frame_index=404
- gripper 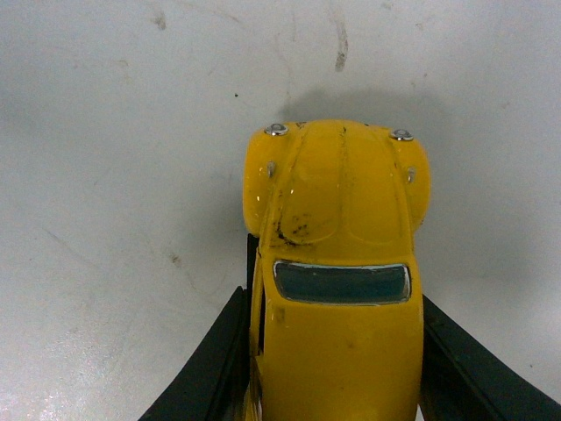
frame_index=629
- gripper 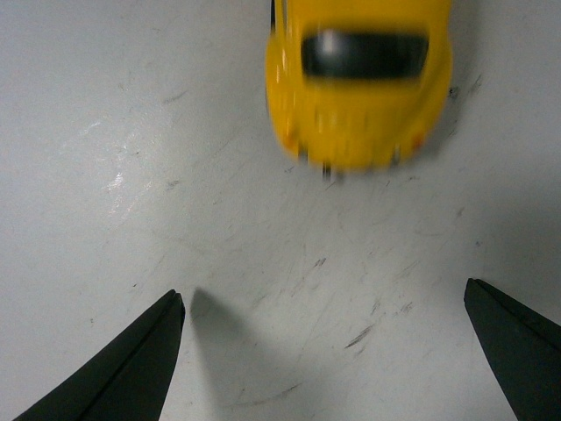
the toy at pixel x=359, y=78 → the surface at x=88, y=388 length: 0.083 m.
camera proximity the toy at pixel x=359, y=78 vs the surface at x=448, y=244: The toy at pixel x=359, y=78.
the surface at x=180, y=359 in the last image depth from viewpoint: 0.110 m.
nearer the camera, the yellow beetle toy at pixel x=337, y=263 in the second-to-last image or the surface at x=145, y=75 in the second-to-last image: The yellow beetle toy at pixel x=337, y=263 in the second-to-last image.
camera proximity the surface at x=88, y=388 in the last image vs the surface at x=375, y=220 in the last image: The surface at x=88, y=388 in the last image.
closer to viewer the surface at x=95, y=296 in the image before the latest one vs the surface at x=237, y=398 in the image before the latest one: The surface at x=237, y=398 in the image before the latest one.
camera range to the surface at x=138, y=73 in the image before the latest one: 0.100 m.
